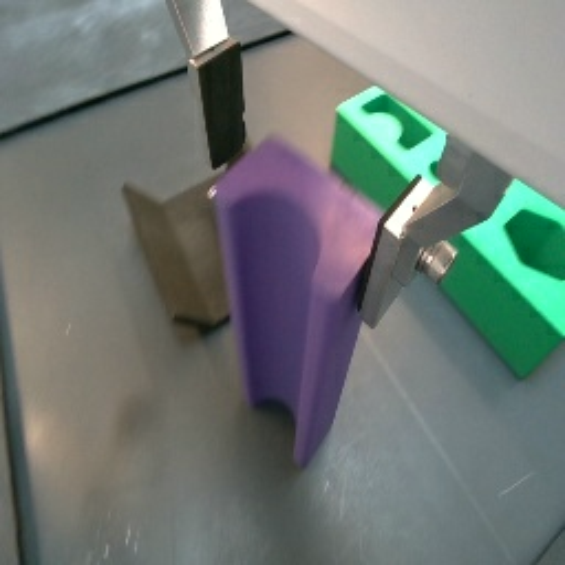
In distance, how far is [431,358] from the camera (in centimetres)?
26.5

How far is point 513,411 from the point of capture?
24.6 centimetres

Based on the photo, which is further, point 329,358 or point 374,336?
point 374,336

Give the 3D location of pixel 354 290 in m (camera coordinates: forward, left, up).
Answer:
(0.126, -0.029, -0.002)

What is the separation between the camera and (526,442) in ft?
0.77

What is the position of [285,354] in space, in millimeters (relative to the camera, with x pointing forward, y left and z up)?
(193, -5, -30)

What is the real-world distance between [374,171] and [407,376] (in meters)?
0.14

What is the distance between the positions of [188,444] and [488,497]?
0.20 metres

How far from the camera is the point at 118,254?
31.0cm

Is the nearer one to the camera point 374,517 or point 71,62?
point 374,517

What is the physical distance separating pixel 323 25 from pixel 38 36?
0.45 m

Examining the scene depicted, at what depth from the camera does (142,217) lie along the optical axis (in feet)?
0.94

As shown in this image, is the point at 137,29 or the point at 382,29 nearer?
the point at 382,29

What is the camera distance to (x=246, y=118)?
0.40m

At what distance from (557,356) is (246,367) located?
0.24 metres

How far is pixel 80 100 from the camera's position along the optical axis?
1.332ft

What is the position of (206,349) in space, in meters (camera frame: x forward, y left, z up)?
(0.268, 0.054, -0.039)

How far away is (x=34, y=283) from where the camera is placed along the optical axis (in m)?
0.29

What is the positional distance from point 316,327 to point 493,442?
188 millimetres

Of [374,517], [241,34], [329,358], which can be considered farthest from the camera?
[241,34]

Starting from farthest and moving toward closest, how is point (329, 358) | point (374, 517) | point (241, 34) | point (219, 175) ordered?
point (241, 34), point (219, 175), point (374, 517), point (329, 358)

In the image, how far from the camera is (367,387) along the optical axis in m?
0.25

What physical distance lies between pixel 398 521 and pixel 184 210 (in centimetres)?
25.7
